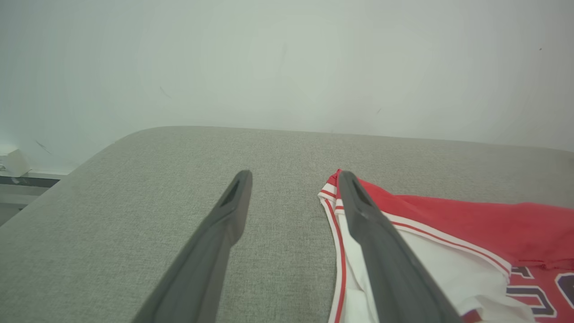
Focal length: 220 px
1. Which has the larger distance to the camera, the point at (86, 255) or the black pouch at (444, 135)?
not in view
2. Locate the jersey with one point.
(448, 210)
